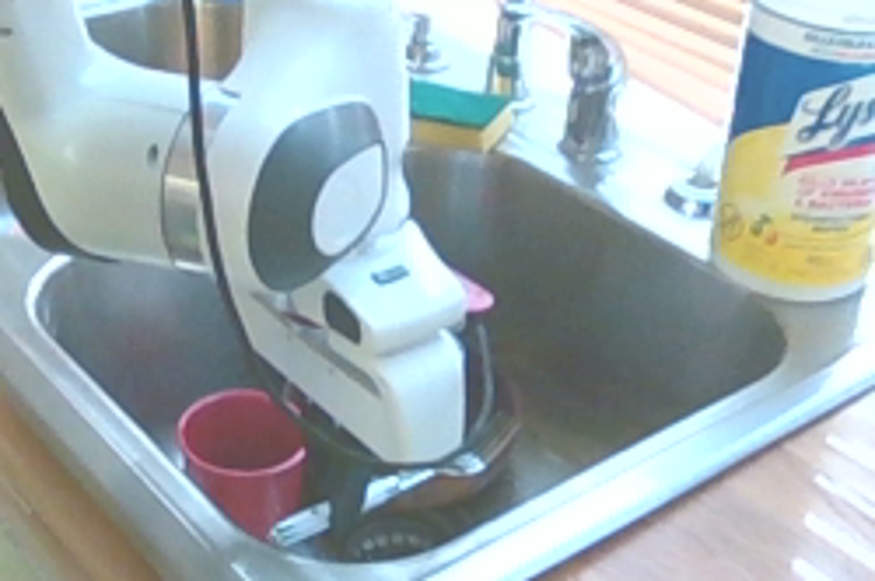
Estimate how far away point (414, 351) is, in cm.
72.6
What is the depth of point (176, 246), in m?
0.64
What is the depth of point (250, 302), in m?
0.85
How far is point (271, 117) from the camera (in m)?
0.62
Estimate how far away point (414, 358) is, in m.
0.72
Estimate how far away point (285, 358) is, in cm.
83.0
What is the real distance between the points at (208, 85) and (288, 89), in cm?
4.2
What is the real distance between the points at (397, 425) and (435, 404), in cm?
2.4
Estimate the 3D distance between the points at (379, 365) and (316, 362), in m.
0.09
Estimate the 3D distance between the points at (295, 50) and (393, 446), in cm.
22.2
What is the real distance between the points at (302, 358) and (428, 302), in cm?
11.8
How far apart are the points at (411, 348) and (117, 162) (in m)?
0.19
